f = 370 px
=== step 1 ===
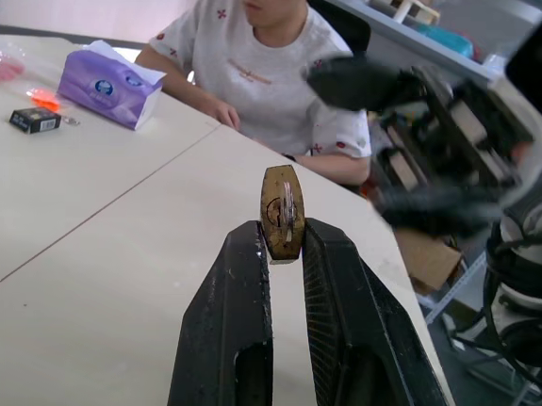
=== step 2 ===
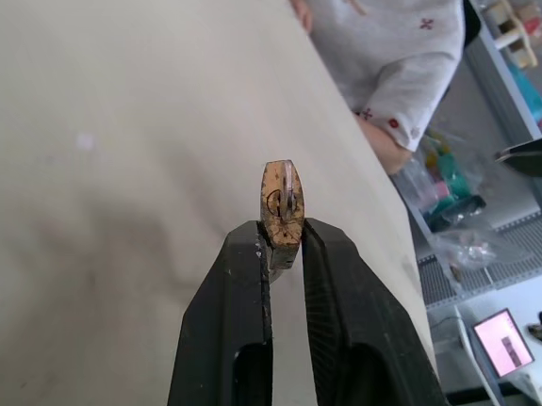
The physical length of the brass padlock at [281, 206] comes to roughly 3.2 cm.
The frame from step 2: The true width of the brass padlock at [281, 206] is 1.1 cm.
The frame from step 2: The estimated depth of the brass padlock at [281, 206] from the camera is 9.8 cm.
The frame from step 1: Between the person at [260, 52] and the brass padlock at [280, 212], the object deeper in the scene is the person.
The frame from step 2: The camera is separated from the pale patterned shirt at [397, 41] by 73.8 cm.
